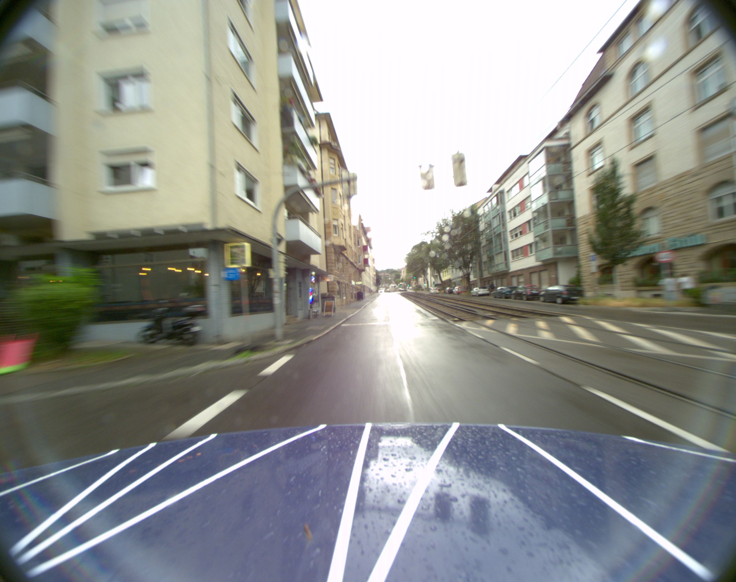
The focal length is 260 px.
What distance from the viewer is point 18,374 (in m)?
5.41

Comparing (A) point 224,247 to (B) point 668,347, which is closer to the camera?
(B) point 668,347

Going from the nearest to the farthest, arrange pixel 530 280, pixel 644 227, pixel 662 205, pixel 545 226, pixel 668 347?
pixel 668 347
pixel 662 205
pixel 644 227
pixel 545 226
pixel 530 280

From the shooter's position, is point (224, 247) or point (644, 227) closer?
point (224, 247)

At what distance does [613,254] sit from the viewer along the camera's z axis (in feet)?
51.3

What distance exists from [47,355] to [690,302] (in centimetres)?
2329

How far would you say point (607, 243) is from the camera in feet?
51.6

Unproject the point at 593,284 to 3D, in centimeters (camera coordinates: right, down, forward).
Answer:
(1933, -84, 2233)

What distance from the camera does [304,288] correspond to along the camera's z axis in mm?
16510

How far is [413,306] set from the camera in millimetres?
27659

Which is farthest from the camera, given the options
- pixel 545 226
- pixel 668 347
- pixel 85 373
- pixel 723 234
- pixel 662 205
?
pixel 545 226

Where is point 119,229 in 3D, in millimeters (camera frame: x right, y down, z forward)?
(-8391, -2158, 8684)

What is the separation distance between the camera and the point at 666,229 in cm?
1620

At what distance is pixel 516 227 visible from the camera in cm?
3489

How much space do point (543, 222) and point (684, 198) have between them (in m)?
14.4

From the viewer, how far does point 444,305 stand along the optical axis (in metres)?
27.2

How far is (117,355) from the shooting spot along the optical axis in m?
7.31

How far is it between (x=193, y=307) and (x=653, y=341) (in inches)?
540

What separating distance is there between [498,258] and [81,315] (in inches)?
1723

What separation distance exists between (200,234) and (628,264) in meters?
26.6

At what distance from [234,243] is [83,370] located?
468 centimetres

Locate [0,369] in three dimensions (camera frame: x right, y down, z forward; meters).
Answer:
(-7.62, 1.55, 5.34)

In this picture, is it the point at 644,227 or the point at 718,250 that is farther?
the point at 644,227
